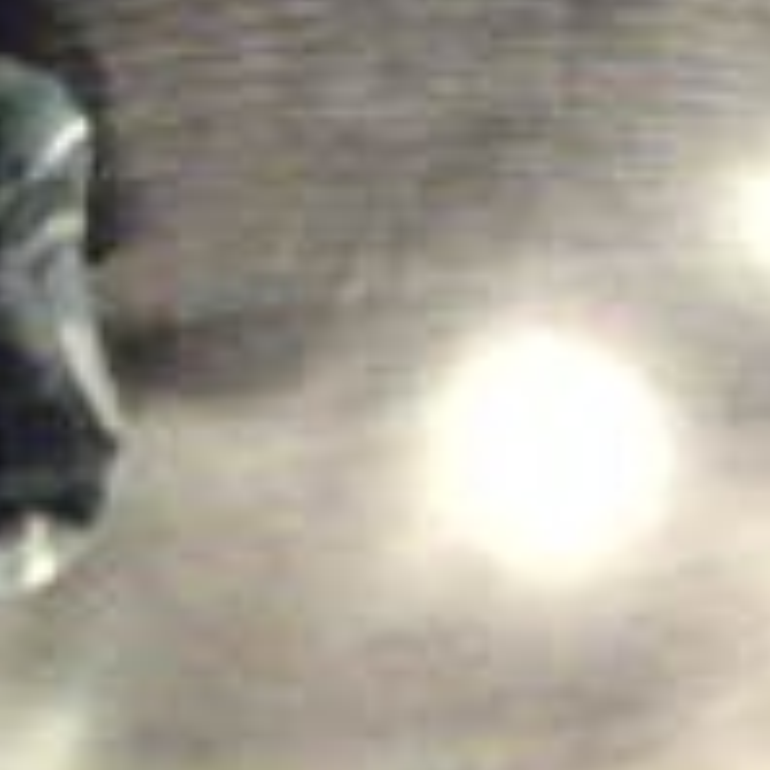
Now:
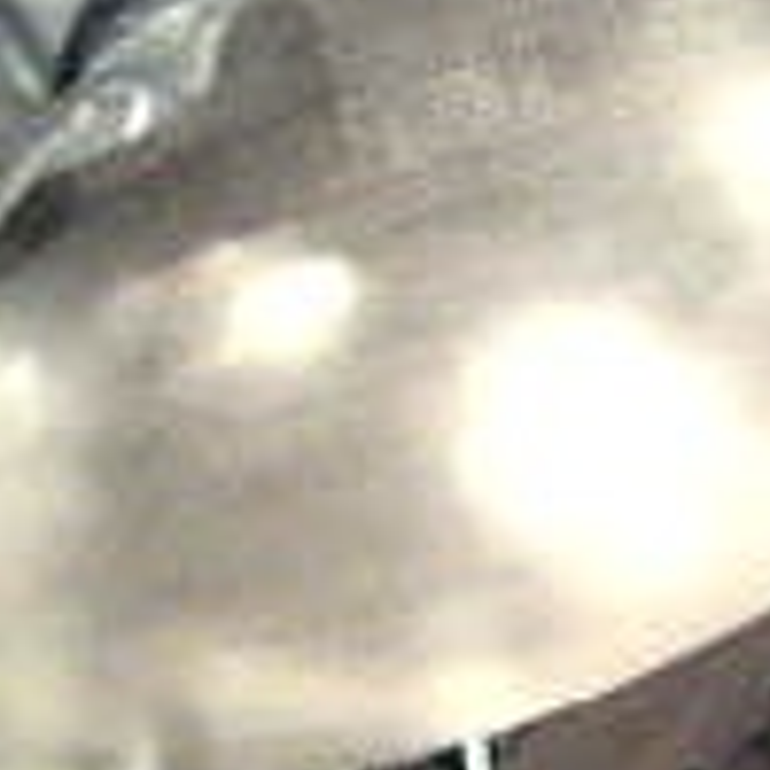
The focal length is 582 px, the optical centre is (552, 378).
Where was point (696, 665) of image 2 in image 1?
hidden
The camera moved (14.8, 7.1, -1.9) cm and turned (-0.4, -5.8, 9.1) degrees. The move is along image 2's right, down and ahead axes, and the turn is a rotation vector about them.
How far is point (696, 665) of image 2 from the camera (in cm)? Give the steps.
Same point in image 1: hidden, so can't triangulate
Depth ≈ 143.0 cm
